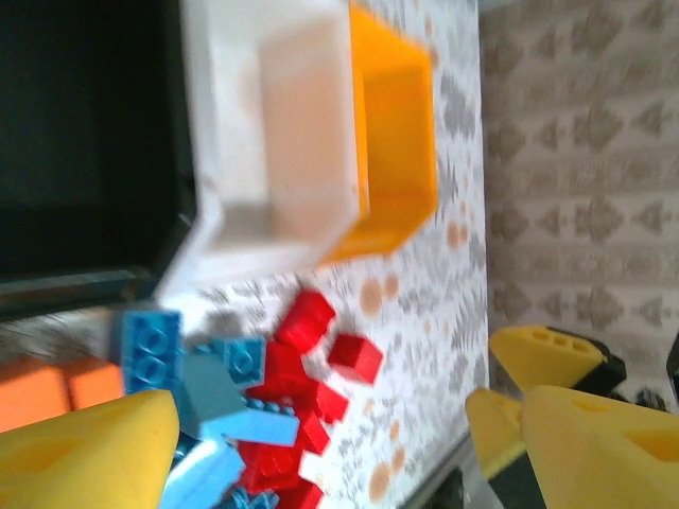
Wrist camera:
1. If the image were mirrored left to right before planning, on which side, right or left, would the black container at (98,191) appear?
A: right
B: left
A
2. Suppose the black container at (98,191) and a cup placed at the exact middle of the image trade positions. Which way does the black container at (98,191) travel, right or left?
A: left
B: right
B
